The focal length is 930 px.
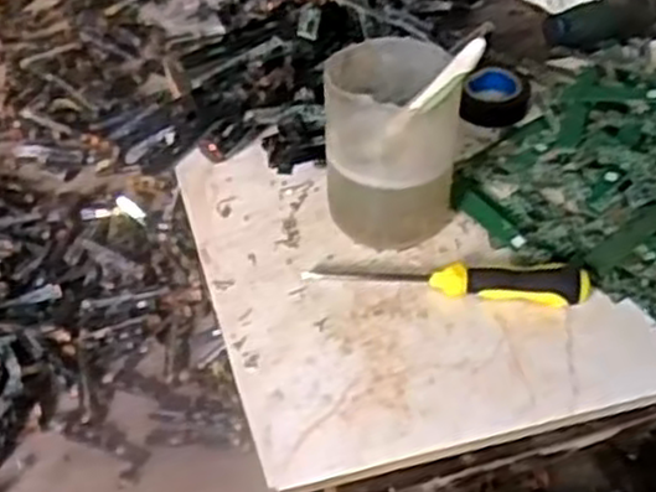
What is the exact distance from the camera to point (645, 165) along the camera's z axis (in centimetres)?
56.0

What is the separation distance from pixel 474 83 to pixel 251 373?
0.285 meters

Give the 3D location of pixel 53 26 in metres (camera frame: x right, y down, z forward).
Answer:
(-0.424, -0.340, 1.419)

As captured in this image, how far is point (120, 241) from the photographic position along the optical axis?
109.7cm

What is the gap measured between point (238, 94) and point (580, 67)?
9.72 inches

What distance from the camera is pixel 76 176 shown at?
121.1 cm

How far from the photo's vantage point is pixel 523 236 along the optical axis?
1.826 ft

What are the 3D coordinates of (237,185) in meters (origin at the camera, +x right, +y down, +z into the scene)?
(-0.058, -0.039, 0.590)

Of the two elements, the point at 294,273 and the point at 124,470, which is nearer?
the point at 294,273

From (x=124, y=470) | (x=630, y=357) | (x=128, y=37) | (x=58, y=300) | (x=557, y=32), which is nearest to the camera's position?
(x=630, y=357)

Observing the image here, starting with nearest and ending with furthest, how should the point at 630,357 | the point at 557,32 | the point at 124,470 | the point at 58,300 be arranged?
the point at 630,357 → the point at 557,32 → the point at 124,470 → the point at 58,300

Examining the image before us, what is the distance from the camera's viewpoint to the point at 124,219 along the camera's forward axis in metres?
1.120

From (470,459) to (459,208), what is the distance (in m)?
0.169

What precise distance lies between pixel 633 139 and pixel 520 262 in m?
0.117

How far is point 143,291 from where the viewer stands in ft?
3.453

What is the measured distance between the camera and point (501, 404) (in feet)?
1.578

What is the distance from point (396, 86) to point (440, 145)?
44 mm

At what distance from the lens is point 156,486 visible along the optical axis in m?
0.923

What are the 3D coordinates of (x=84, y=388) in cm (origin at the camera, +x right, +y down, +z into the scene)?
(-26.2, 15.4, 99.1)

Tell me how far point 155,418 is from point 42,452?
0.120 metres

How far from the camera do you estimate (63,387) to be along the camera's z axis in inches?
38.95

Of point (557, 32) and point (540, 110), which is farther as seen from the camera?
point (557, 32)
